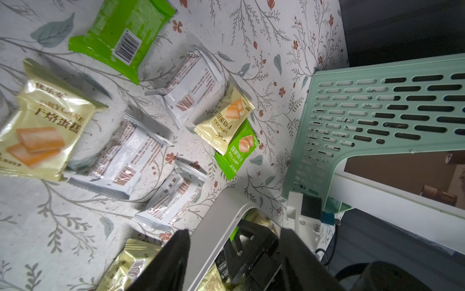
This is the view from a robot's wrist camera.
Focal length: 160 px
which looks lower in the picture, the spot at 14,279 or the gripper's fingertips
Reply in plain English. In the picture, the spot at 14,279 appears lower than the gripper's fingertips.
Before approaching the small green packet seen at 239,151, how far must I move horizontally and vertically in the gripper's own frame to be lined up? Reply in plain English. In gripper coordinates, pointing the fingers straight at the small green packet seen at 239,151 calls for a shift of 1.1 centimeters to the right and 3.3 centimeters down.
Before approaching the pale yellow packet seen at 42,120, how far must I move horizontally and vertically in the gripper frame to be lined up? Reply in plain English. The sideways and vertical offset from the gripper's axis to the pale yellow packet seen at 42,120 is 14.7 centimeters to the left and 4.7 centimeters up.
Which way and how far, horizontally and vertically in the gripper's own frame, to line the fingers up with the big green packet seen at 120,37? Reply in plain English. The alignment correction needed for the big green packet seen at 120,37 in gripper coordinates is 9.8 centimeters to the left and 10.3 centimeters up.
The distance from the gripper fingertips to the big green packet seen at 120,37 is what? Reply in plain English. The gap from the gripper tips to the big green packet seen at 120,37 is around 17.8 centimeters.
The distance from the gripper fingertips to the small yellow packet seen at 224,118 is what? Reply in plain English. The gap from the gripper tips to the small yellow packet seen at 224,118 is around 15.1 centimeters.
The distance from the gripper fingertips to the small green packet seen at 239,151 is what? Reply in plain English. The gap from the gripper tips to the small green packet seen at 239,151 is around 16.1 centimeters.
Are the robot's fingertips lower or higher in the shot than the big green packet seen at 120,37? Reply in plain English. The robot's fingertips are lower in the shot.
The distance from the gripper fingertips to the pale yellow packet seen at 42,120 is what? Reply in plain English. The gap from the gripper tips to the pale yellow packet seen at 42,120 is around 16.5 centimeters.
